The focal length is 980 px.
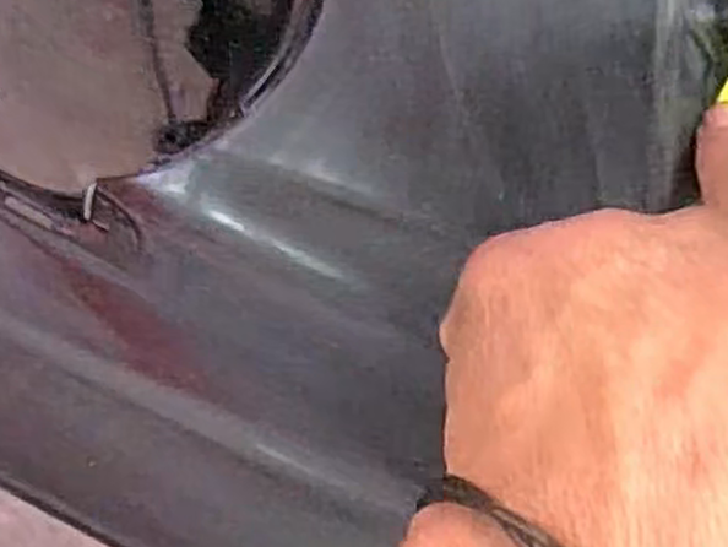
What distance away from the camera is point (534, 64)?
30.5 cm

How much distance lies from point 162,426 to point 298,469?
46 millimetres

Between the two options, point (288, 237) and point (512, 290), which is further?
point (288, 237)

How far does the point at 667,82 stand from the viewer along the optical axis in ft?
0.978

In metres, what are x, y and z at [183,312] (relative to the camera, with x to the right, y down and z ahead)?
(-0.058, 0.012, 0.313)

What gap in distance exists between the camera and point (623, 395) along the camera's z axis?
20.0 centimetres

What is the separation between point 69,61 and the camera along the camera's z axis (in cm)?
116.0

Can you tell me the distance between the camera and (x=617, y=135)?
0.969 feet

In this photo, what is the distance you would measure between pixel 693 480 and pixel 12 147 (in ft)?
3.622

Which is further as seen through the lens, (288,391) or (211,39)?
(211,39)

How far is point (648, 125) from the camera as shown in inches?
11.58

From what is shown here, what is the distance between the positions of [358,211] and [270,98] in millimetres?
53

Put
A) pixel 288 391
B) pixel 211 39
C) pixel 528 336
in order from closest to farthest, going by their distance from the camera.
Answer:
pixel 528 336 < pixel 288 391 < pixel 211 39

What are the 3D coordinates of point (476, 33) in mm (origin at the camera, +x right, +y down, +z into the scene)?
(36, -77, 311)

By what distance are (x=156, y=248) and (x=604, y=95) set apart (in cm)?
15.5

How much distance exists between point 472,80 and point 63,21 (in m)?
0.950

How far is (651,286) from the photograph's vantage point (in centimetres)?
21.4

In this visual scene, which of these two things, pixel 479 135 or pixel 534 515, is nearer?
pixel 534 515

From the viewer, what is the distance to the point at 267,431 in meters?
0.283

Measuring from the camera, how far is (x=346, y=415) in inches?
11.17

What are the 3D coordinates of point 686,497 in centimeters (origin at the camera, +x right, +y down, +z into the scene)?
(5.9, 4.0, 19.1)

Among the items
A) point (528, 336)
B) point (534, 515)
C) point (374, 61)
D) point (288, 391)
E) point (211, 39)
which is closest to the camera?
point (534, 515)
